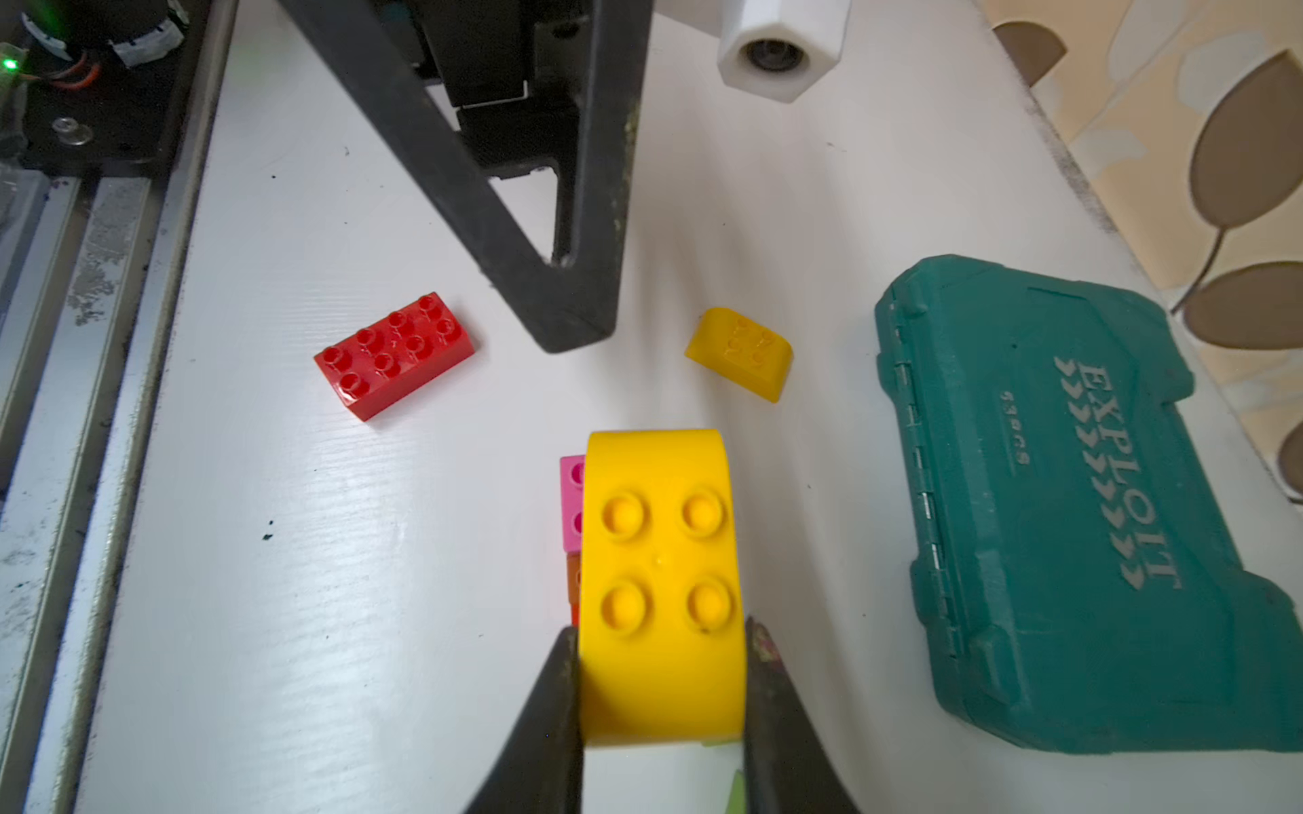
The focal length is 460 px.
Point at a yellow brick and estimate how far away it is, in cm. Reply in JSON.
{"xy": [662, 648], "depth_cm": 8.5}
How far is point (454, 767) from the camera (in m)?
0.190
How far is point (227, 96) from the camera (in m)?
0.282
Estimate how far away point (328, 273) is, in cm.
25.5
